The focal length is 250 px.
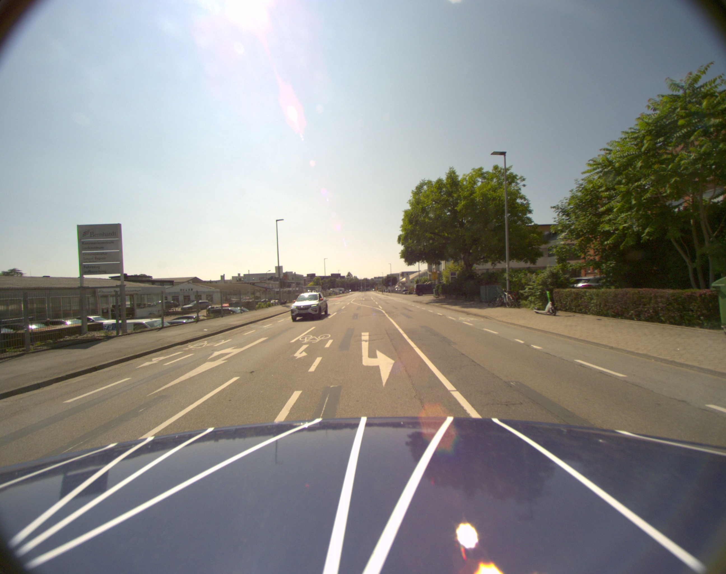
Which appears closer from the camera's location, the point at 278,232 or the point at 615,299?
the point at 615,299

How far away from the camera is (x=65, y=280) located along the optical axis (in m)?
33.6

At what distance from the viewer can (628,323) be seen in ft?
27.8

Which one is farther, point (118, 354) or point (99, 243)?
point (99, 243)

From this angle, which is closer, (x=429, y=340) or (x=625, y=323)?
(x=429, y=340)

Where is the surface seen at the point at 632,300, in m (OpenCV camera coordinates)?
(8.64, 0.34, 8.21)

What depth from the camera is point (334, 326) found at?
1155cm

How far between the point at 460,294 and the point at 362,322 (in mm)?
13588

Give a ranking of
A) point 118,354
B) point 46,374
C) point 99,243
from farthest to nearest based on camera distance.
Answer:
point 99,243 > point 118,354 > point 46,374

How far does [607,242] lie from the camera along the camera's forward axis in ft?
31.2

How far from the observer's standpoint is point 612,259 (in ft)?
34.5

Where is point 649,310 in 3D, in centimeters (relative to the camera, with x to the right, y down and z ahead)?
(875, 65, 782)

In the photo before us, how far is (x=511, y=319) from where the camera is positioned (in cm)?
1176

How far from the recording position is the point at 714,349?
5.69 m

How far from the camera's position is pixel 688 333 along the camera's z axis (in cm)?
692

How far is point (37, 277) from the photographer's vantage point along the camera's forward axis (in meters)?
32.7

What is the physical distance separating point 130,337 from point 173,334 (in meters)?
1.34

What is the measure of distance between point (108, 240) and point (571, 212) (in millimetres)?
19583

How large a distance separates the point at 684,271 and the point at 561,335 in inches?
201

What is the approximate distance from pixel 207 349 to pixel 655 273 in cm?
1626

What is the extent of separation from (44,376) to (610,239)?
17.3 meters

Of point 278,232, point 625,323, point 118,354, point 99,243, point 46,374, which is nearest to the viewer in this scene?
point 46,374

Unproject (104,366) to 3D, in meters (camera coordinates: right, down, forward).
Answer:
(-6.50, 1.90, 6.36)
